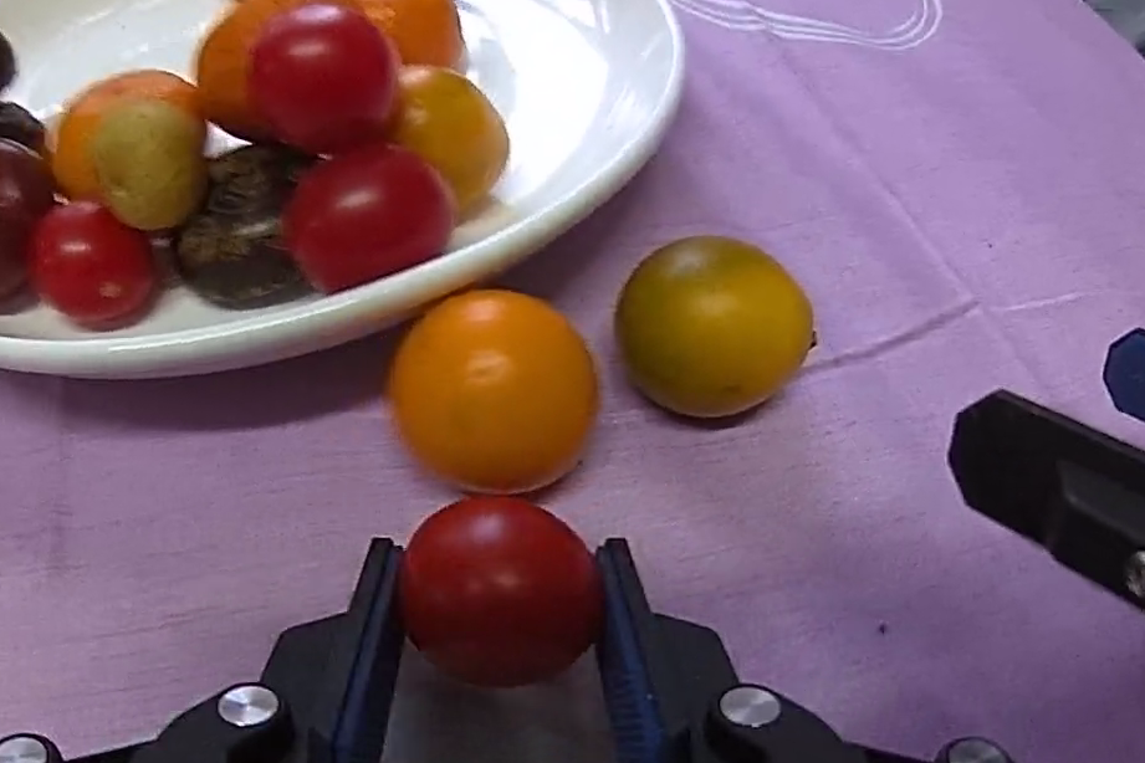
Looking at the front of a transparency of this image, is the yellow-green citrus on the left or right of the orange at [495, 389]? Right
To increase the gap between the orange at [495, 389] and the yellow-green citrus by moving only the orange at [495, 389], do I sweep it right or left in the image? Left
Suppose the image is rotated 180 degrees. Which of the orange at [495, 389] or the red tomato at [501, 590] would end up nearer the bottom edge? The orange
